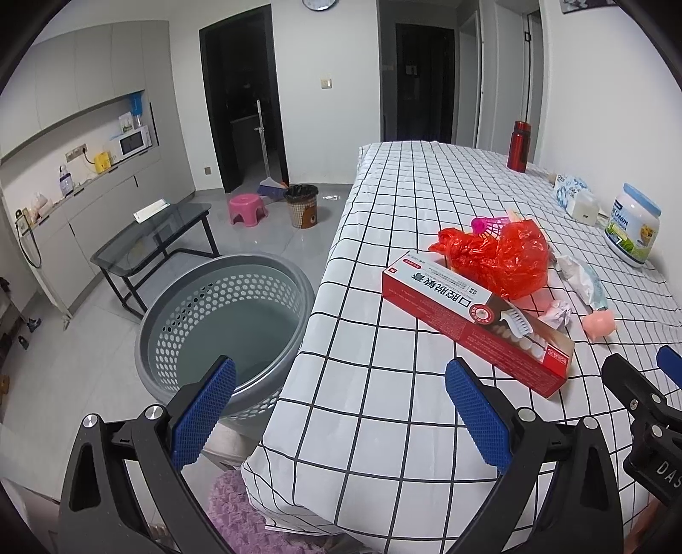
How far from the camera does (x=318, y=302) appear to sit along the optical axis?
0.28m

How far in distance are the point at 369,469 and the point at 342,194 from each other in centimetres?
239.7

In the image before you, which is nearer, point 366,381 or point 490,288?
point 366,381

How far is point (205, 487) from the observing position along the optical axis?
0.64 meters

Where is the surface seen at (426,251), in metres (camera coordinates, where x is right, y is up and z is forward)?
(0.116, 0.045, 0.344)

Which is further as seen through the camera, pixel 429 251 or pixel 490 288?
pixel 429 251

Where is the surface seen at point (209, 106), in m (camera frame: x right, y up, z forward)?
(-1.365, 1.842, 1.981)

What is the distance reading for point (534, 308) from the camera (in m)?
0.26

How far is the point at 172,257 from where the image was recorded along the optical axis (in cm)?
174.2

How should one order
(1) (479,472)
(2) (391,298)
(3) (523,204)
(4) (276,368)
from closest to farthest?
(1) (479,472) < (4) (276,368) < (2) (391,298) < (3) (523,204)

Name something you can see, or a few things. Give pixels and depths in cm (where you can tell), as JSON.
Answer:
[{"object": "crumpled red plastic bag", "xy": [498, 255], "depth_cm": 24.1}, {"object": "pink stool", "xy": [247, 208], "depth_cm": 191.0}, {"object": "glass side table", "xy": [154, 238]}, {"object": "grey perforated basket", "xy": [225, 328], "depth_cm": 44.9}, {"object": "small waste bin", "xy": [301, 204], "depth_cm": 177.5}]

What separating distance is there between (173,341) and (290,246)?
1426mm

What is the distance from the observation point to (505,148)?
165.3cm

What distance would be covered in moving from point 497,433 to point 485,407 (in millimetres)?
12

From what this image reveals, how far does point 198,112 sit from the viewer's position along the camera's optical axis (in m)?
2.03

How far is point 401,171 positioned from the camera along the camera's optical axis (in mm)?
615

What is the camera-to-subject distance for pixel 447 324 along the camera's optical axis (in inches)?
9.06

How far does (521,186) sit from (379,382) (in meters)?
0.71
